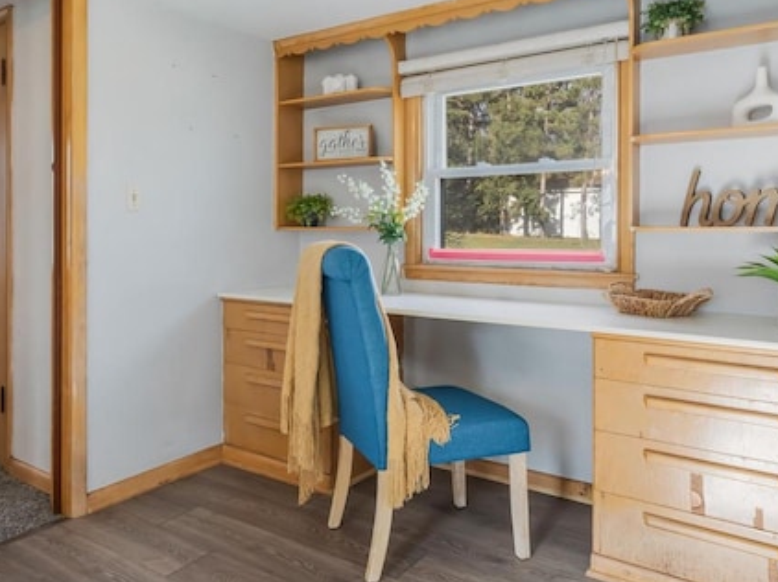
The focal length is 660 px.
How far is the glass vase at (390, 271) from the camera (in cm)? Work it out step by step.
Edges: (392, 242), (391, 295)
Physical size: about 23.4 cm
Size in the image = sqrt((392 - 391)^2 + (295 - 242)^2) = 53 px
Distance from the camera = focal length * physical size / size in the image = 660 * 23.4 / 53 = 291.4 cm
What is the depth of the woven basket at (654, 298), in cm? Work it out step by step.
Edges: (608, 291), (711, 299)
Physical size: about 34.0 cm
Size in the image = sqrt((711 - 608)^2 + (299 - 291)^2) = 103 px
Distance from the camera = focal length * physical size / size in the image = 660 * 34.0 / 103 = 217.9 cm
